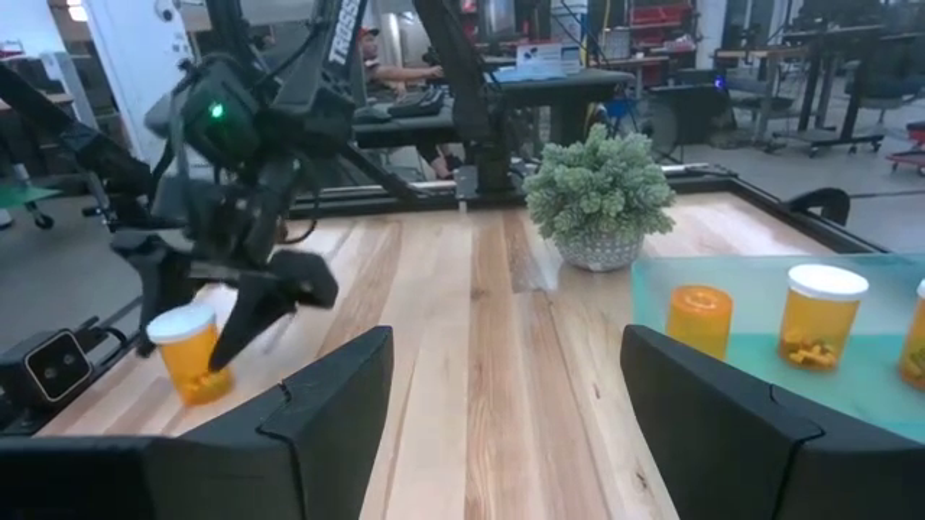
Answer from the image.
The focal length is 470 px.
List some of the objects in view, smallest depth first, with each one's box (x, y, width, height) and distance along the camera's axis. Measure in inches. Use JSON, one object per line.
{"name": "teal plastic tray", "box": [632, 254, 293, 188], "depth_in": 12.8}
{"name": "green potted plant", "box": [525, 124, 150, 148], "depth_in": 17.8}
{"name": "black office chair", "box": [844, 38, 81, 89], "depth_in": 124.8}

